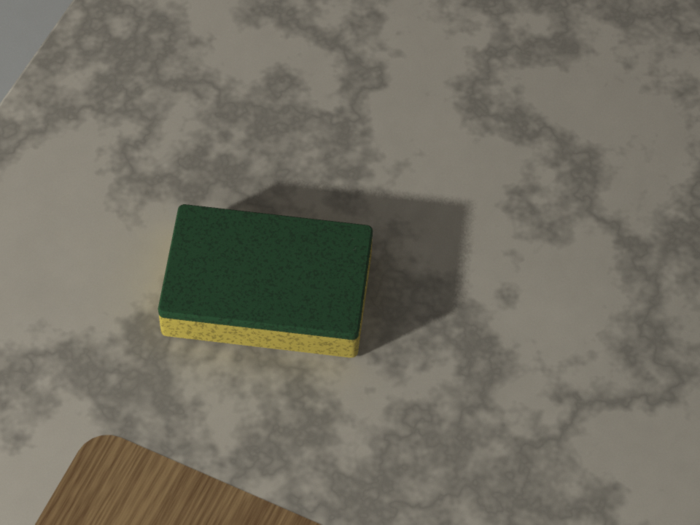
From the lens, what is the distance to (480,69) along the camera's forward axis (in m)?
1.063

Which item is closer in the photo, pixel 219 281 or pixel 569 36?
pixel 219 281

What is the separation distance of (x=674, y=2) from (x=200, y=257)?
1.039ft

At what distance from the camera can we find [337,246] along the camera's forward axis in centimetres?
97.3

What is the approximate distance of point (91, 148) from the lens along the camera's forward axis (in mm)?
1031

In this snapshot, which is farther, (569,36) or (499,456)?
(569,36)

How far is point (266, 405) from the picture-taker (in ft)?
3.131

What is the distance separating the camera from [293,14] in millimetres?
1080

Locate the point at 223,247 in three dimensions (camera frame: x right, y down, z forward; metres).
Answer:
(-0.063, -0.007, 0.971)

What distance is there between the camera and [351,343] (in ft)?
3.131

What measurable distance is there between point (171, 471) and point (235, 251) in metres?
0.115

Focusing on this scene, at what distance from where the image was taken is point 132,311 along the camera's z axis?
98.0cm

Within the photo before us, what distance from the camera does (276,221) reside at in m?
0.980

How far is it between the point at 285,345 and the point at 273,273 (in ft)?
0.120

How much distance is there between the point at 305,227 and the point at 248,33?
147mm

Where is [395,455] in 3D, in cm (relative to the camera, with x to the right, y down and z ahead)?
(2.2, 9.3, 94.2)

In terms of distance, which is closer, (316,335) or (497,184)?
(316,335)
